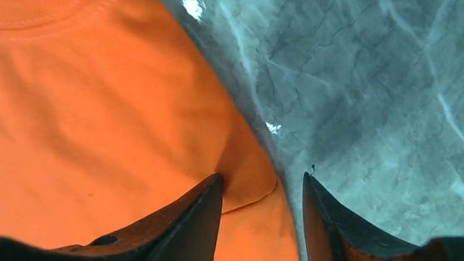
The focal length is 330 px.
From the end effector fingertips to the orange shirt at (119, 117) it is 7.0 centimeters.
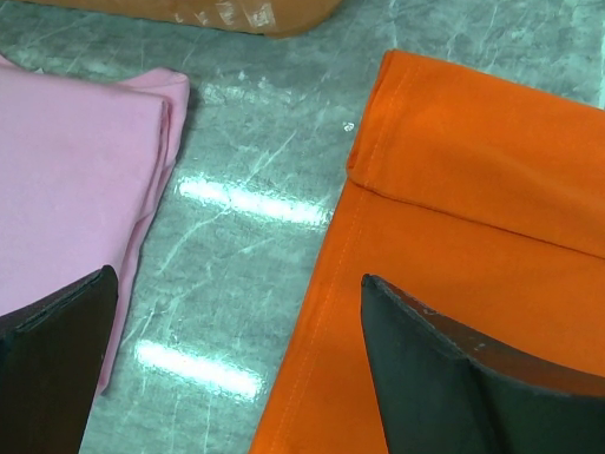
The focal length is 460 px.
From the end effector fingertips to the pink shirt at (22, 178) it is 22.1 centimeters.
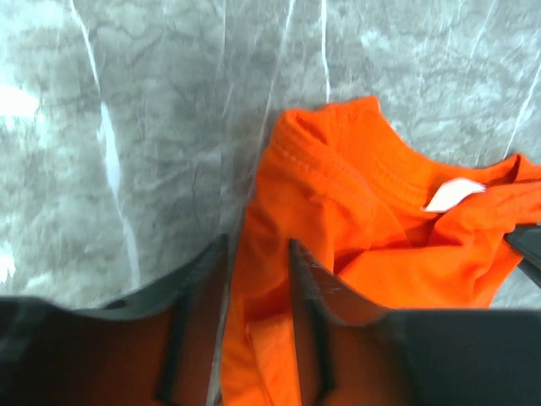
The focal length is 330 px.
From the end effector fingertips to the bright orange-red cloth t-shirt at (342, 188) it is 4.6 centimeters.
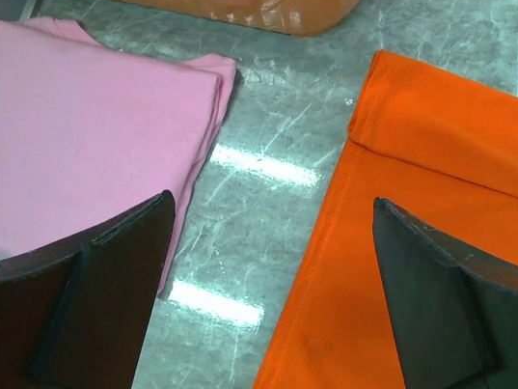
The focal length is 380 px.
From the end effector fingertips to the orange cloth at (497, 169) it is 25.2 centimeters.
